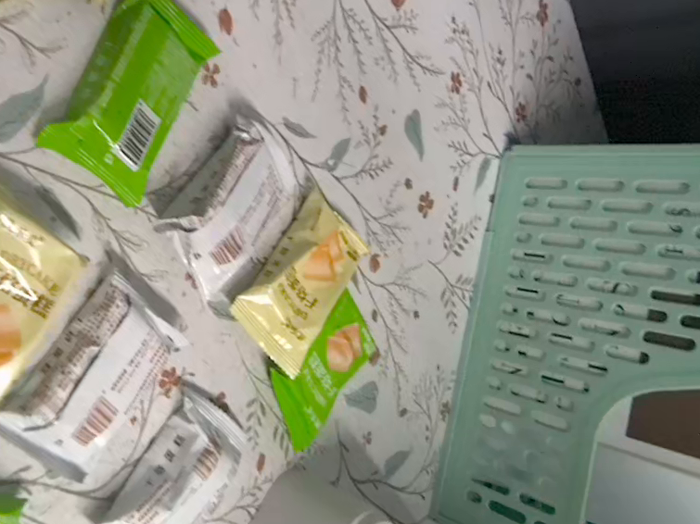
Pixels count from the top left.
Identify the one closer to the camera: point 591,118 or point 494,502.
Point 494,502
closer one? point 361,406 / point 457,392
Point 361,406
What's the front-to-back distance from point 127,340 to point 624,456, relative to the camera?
7.5 inches
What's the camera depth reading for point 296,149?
13.8 inches
